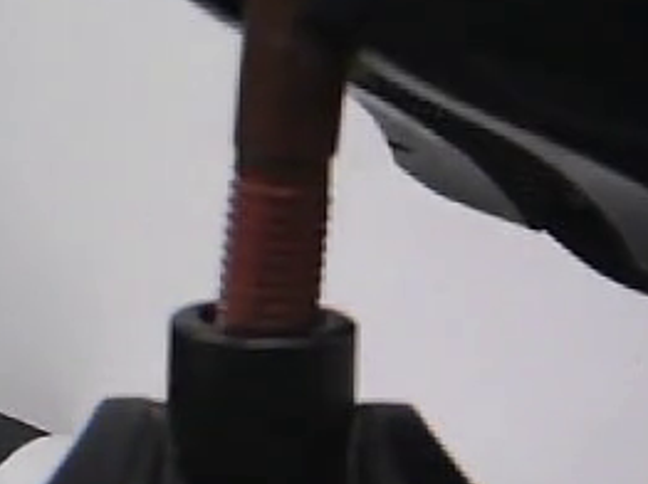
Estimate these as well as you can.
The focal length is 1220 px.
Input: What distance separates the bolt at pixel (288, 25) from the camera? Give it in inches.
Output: 4.0 inches
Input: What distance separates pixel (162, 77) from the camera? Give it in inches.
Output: 29.7 inches
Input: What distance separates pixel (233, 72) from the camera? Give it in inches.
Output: 28.9 inches
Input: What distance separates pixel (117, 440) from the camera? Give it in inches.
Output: 4.1 inches
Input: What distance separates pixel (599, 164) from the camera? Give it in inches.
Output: 4.8 inches
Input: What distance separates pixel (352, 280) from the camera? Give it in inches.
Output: 29.2 inches
